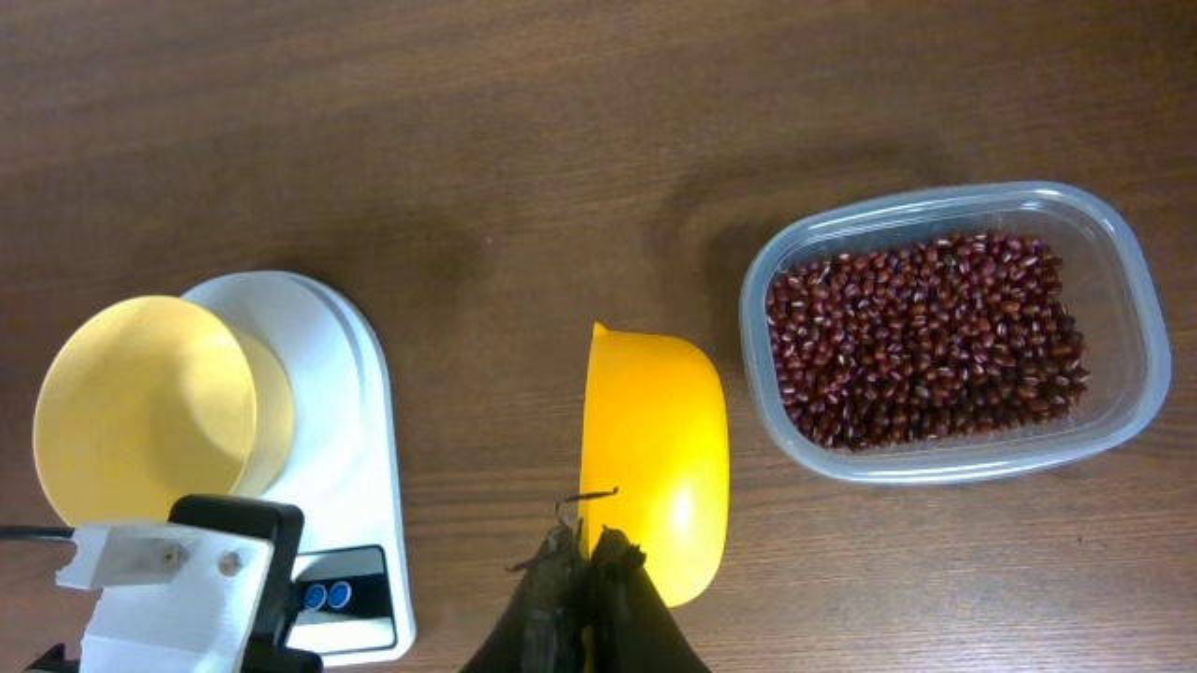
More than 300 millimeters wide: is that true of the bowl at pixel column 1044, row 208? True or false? false
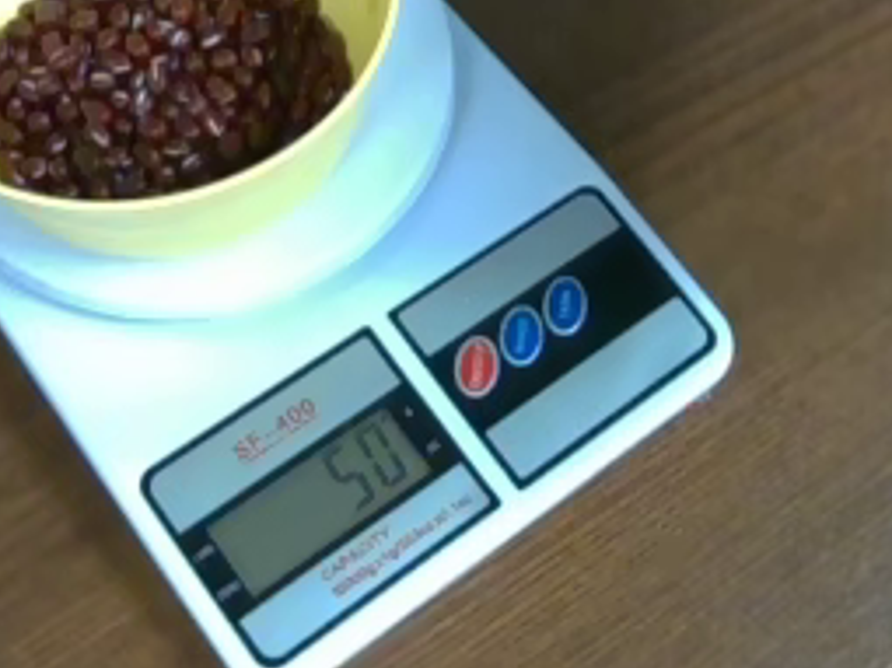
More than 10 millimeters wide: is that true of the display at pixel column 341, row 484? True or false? true
